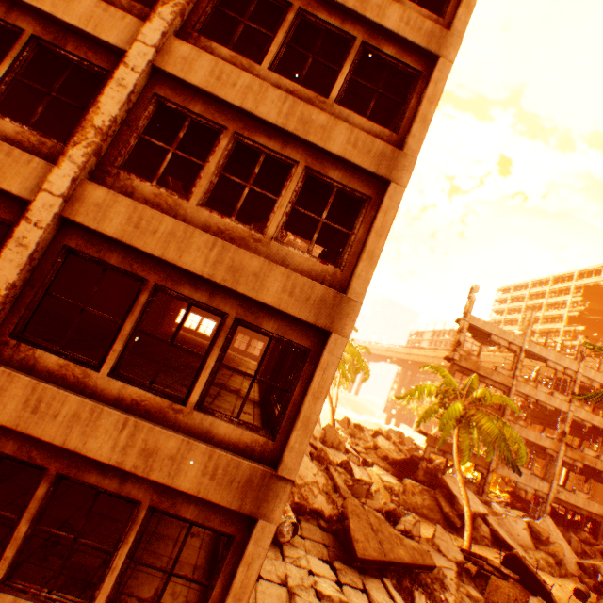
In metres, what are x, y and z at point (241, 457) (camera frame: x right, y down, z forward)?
(-0.92, 2.39, 4.63)

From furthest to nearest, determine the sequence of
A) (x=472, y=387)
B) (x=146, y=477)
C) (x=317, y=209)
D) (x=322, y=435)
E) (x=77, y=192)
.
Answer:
(x=322, y=435)
(x=472, y=387)
(x=317, y=209)
(x=77, y=192)
(x=146, y=477)

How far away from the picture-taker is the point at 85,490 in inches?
283

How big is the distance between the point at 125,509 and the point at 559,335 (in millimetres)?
73151

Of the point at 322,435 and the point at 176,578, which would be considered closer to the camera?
the point at 176,578

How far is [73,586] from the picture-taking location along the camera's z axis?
492cm

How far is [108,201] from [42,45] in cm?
309

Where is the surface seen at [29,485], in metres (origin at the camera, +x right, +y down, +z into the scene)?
(-5.97, 4.05, 6.62)

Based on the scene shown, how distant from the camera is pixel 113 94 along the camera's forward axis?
493 centimetres

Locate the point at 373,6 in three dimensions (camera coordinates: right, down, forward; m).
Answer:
(1.44, -5.89, 6.01)

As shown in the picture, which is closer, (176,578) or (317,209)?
(176,578)

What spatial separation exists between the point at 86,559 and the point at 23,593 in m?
1.55

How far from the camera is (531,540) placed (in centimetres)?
1817

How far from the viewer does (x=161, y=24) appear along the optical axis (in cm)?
521

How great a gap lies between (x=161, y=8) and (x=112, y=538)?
1009 centimetres

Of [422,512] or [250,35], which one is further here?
[422,512]

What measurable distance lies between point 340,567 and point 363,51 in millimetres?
13211

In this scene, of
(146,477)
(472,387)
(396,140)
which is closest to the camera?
(146,477)

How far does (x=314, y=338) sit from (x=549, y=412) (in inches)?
1287

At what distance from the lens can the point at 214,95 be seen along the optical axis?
208 inches

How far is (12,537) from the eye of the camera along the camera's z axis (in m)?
4.14

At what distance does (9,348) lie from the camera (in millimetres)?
4418

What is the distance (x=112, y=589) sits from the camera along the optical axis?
14.0 feet
